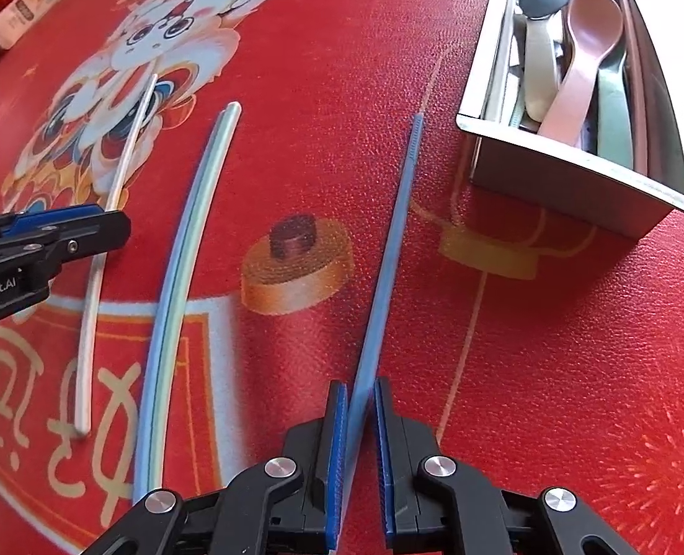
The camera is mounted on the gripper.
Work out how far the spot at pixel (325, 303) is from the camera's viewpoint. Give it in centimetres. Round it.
The camera is 14 cm from the spot at pixel (325, 303).

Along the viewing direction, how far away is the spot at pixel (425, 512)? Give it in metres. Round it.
Close to 0.06 m.

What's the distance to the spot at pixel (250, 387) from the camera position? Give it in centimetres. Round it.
Estimated at 14 cm.

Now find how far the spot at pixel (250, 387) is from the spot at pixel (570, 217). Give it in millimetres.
Best guess: 144 mm.

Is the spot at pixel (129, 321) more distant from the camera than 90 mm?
yep

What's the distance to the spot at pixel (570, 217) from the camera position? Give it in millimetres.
136 mm.

